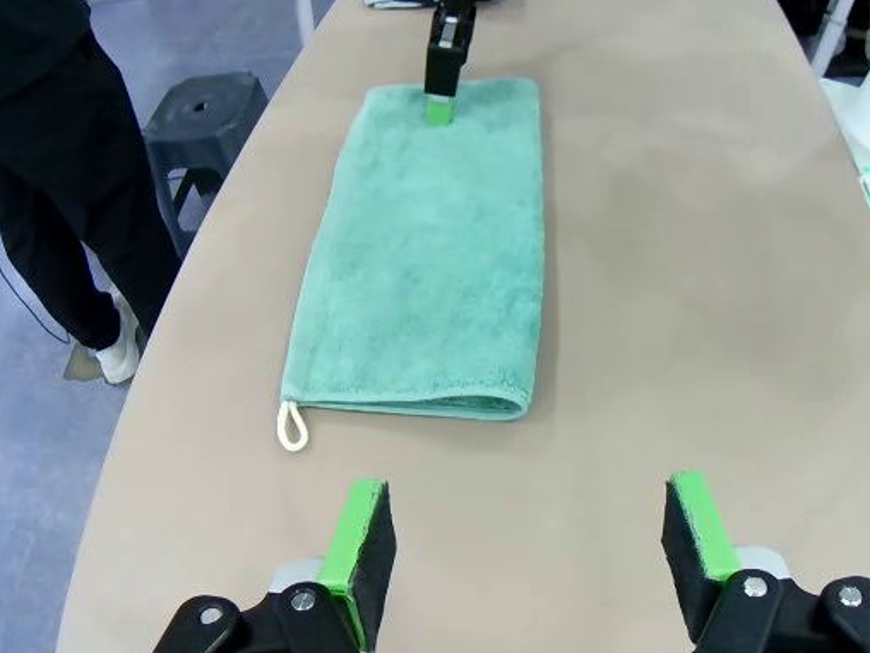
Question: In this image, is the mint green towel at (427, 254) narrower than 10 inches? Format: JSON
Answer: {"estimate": true}

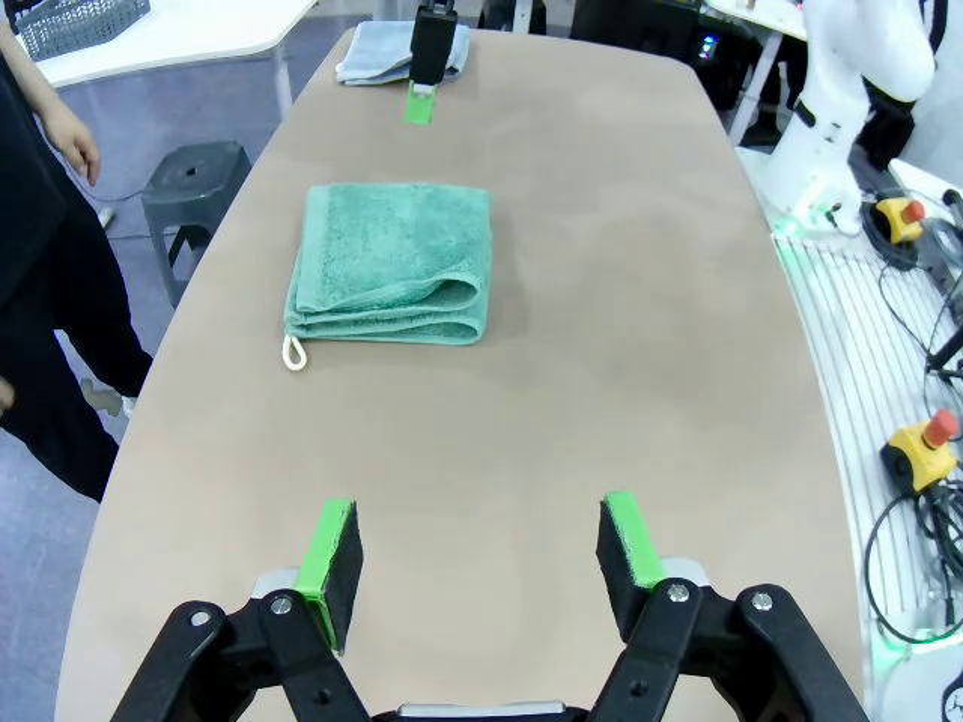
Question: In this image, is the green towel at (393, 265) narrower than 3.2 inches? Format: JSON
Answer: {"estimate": false}

